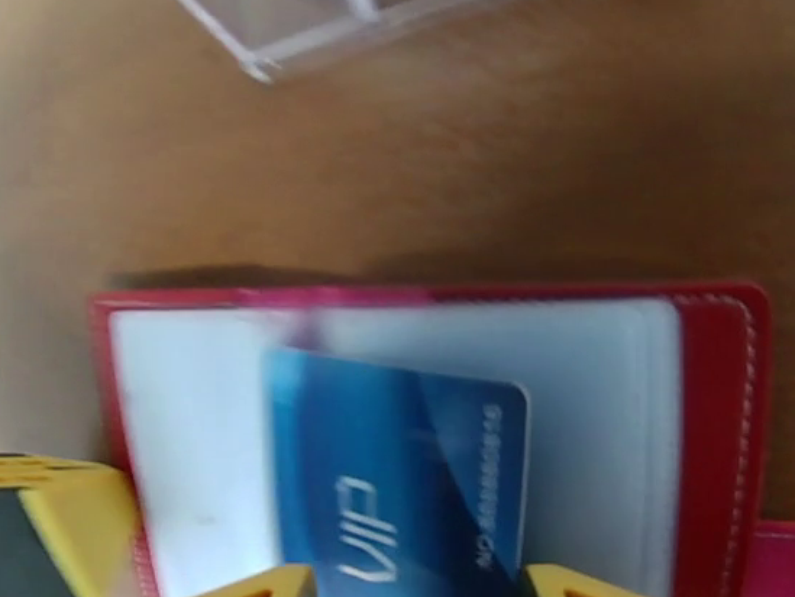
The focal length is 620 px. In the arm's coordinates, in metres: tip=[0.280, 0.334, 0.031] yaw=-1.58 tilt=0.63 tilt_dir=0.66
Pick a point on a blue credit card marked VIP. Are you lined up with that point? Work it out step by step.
Blue credit card marked VIP: pixel (404, 470)
Where the gripper would land if lowered vertically: (465, 560)
Offset right in the image: about -0.011 m
Offset up in the image: about 0.015 m
Image right, in the arm's axes = (cos(yaw), sin(yaw)) = (cos(-1.58), sin(-1.58)) = (-0.009, -1.000)
Image up, in the arm's axes = (-sin(yaw), cos(yaw)) = (1.000, -0.009)
Move = offset right * image right + offset up * image up = -0.011 * (-0.009, -1.000) + 0.015 * (1.000, -0.009) = (0.015, 0.011) m
Target = tip + move = (0.280, 0.334) + (0.015, 0.011) = (0.295, 0.345) m
Distance to move = sqrt(0.015^2 + 0.011^2) = 0.019 m
Lined up (within 0.02 m)? 0.019 < 0.02, so yes
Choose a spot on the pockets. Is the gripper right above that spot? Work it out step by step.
Pockets: pixel (592, 412)
Where the gripper would land if lowered vertically: (465, 560)
Offset right in the image: about 0.020 m
Offset up in the image: about 0.026 m
Image right, in the arm's axes = (cos(yaw), sin(yaw)) = (cos(-1.58), sin(-1.58)) = (-0.009, -1.000)
Image up, in the arm's axes = (-sin(yaw), cos(yaw)) = (1.000, -0.009)
Move = offset right * image right + offset up * image up = 0.020 * (-0.009, -1.000) + 0.026 * (1.000, -0.009) = (0.026, -0.020) m
Target = tip + move = (0.280, 0.334) + (0.026, -0.020) = (0.306, 0.314) m
Distance to move = sqrt(0.026^2 + (-0.020)^2) = 0.033 m
Lined up (within 0.02 m)? 0.033 >= 0.02, so no
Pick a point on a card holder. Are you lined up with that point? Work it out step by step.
Card holder: pixel (717, 426)
Where the gripper would land if lowered vertically: (465, 560)
Offset right in the image: about 0.040 m
Offset up in the image: about 0.023 m
Image right, in the arm's axes = (cos(yaw), sin(yaw)) = (cos(-1.58), sin(-1.58)) = (-0.009, -1.000)
Image up, in the arm's axes = (-sin(yaw), cos(yaw)) = (1.000, -0.009)
Move = offset right * image right + offset up * image up = 0.040 * (-0.009, -1.000) + 0.023 * (1.000, -0.009) = (0.023, -0.040) m
Target = tip + move = (0.280, 0.334) + (0.023, -0.040) = (0.303, 0.294) m
Distance to move = sqrt(0.023^2 + (-0.040)^2) = 0.046 m
Lined up (within 0.02 m)? 0.046 >= 0.02, so no
